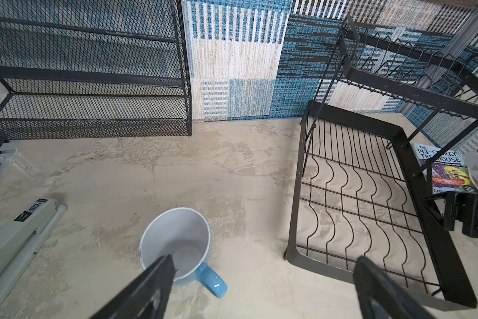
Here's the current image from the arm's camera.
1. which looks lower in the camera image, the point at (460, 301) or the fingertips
the point at (460, 301)
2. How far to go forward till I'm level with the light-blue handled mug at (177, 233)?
14.4 cm
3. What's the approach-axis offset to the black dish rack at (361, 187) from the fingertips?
31.5 cm
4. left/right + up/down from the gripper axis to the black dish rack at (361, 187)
23.3 cm right and 17.6 cm down
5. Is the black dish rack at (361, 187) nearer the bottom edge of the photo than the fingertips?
no
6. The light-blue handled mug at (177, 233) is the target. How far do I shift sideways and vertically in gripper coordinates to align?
12.9 cm left and 13.4 cm down
